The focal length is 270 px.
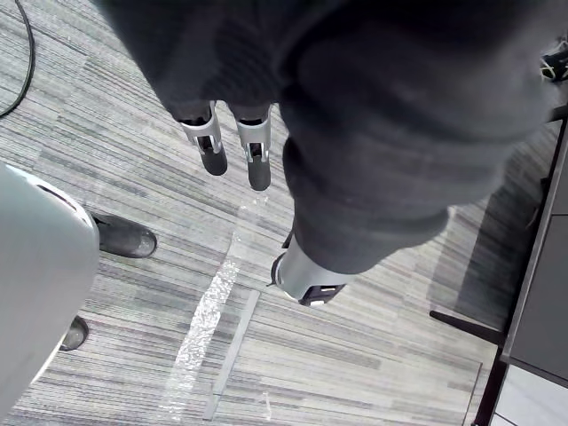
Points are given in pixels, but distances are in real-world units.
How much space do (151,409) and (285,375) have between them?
297 millimetres

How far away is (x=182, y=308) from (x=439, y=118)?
2.009 feet

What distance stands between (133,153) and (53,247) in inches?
18.69

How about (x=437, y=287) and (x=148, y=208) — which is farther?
(x=437, y=287)

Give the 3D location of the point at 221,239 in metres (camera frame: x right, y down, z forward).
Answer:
(-0.157, 0.039, 0.591)

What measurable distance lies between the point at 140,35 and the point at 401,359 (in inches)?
38.26

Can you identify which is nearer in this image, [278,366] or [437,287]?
[278,366]

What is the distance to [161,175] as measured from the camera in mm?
535

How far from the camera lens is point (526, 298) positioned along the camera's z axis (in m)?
0.63

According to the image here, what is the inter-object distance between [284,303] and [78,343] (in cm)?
41.1

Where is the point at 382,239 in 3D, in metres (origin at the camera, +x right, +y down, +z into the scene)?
(0.025, 0.005, 0.074)

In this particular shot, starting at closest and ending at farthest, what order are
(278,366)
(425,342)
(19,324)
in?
1. (19,324)
2. (278,366)
3. (425,342)

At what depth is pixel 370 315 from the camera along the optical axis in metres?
0.77

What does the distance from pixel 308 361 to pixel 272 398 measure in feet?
0.39

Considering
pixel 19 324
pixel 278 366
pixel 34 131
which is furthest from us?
pixel 278 366

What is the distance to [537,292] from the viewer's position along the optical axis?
2.009 feet

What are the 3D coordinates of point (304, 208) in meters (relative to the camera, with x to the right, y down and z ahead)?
(0.004, -0.004, 0.077)

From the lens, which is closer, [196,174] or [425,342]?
[196,174]

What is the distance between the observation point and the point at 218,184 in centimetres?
58.1

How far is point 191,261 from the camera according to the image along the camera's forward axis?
56.7 centimetres

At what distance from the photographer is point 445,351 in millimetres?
914

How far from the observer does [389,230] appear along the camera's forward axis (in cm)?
7.0

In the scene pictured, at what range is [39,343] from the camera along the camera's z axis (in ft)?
0.34
